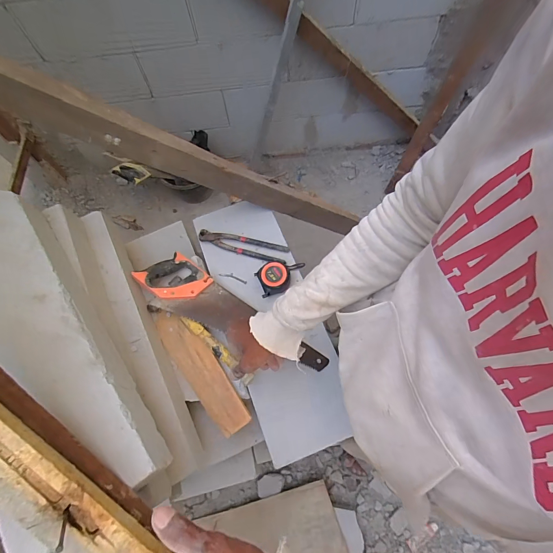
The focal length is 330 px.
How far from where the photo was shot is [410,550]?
3.714 feet

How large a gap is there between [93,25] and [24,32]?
0.235 meters

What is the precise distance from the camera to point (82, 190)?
1.778m

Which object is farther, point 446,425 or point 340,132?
point 340,132

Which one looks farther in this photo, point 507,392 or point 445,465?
point 445,465

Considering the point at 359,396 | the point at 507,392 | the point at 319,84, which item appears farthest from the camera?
the point at 319,84

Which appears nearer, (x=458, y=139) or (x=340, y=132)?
(x=458, y=139)

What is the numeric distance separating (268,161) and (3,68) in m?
1.531

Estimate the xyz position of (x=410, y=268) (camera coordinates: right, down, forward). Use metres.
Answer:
(0.170, -0.011, 0.415)

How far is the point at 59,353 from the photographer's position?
49.2 cm

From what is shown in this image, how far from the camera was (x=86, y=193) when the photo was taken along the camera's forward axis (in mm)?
1769

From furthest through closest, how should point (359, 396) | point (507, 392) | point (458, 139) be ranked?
point (359, 396) > point (458, 139) > point (507, 392)

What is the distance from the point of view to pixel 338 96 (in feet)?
5.434

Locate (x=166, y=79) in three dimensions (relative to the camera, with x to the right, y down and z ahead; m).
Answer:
(-0.469, -0.842, 1.394)

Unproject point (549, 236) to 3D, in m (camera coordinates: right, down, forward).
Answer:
(0.177, -0.026, 0.211)

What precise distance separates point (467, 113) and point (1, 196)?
745mm

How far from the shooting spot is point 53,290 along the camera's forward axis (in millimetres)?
526

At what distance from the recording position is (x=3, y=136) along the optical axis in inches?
58.41

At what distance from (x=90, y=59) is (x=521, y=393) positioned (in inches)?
64.57

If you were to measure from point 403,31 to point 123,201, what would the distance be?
154.5 cm

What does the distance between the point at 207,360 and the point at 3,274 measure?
38.1 cm

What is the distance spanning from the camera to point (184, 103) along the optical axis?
1.531 metres

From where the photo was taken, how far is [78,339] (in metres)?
0.497
